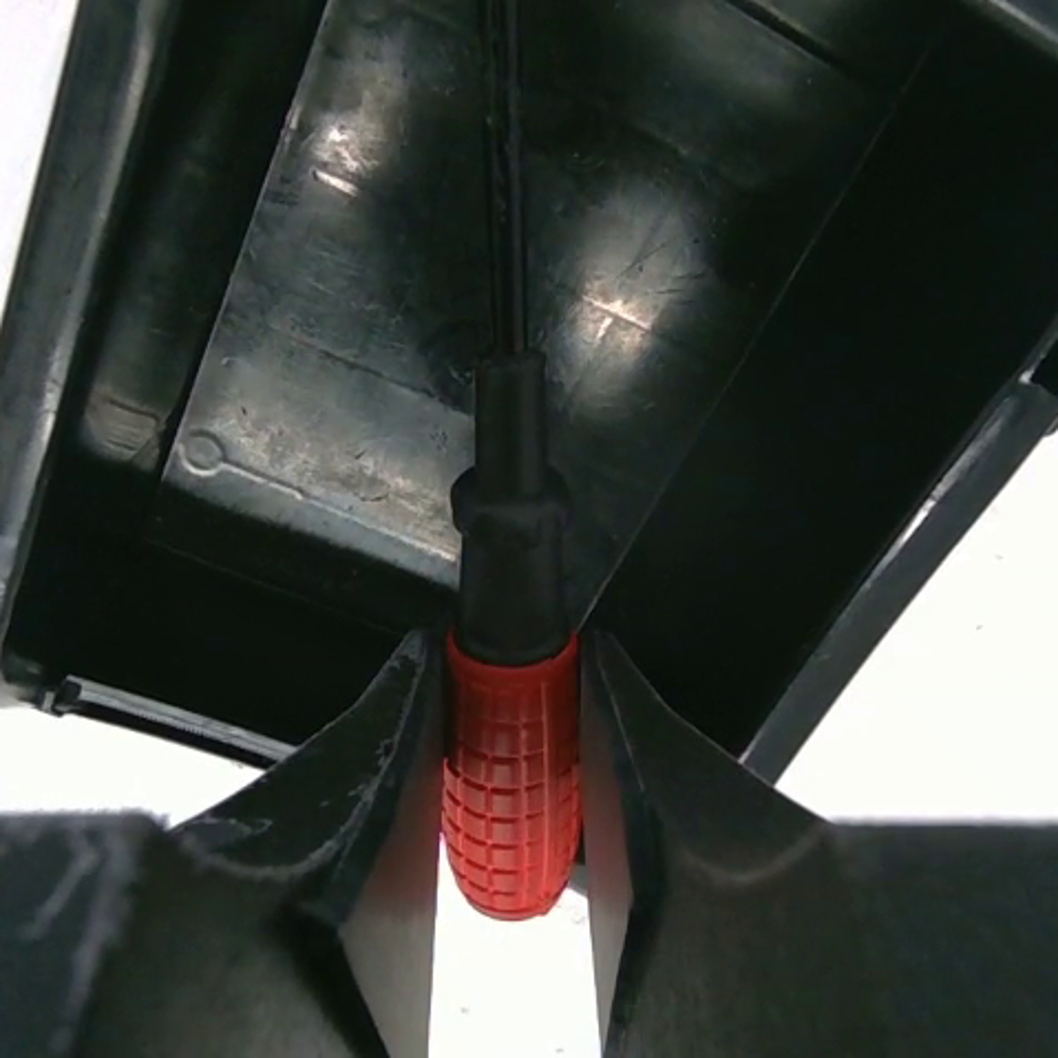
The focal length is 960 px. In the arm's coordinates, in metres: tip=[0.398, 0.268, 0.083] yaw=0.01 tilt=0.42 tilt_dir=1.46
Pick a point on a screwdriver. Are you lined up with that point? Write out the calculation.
Screwdriver: pixel (513, 771)
Spot straight below the gripper: (516, 650)
Gap right in the image ≈ -0.002 m
Gap up in the image ≈ -0.006 m
Image right, in the arm's axes = (cos(yaw), sin(yaw)) = (cos(0.01), sin(0.01)) = (1.000, 0.010)
Image up, in the arm's axes = (-sin(yaw), cos(yaw)) = (-0.010, 1.000)
Move = gap right × image right + gap up × image up = -0.002 × (1.000, 0.010) + (-0.006) × (-0.010, 1.000) = (-0.002, -0.006) m
Target = tip + move = (0.398, 0.268) + (-0.002, -0.006) = (0.396, 0.262) m
Length of the move = √((-0.002)² + (-0.006)²) = 0.006 m
Lined up (within 0.02 m)? 0.006 < 0.02, so yes
